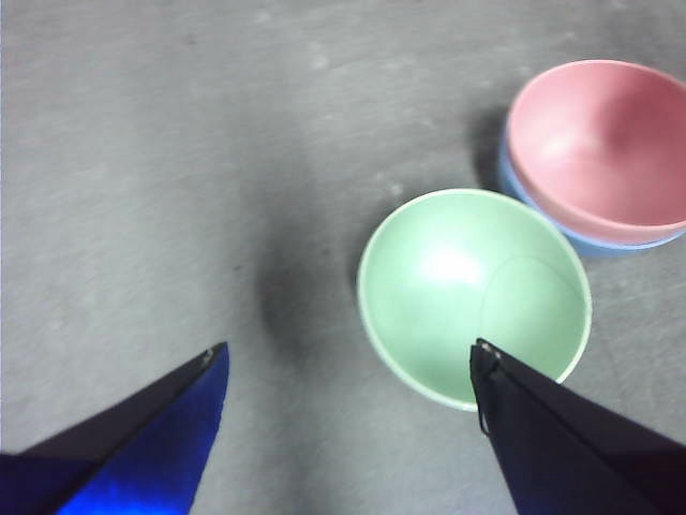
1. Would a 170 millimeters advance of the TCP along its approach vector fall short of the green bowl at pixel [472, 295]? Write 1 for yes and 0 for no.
1
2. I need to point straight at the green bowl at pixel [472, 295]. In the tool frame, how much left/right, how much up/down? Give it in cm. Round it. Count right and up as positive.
10, -9
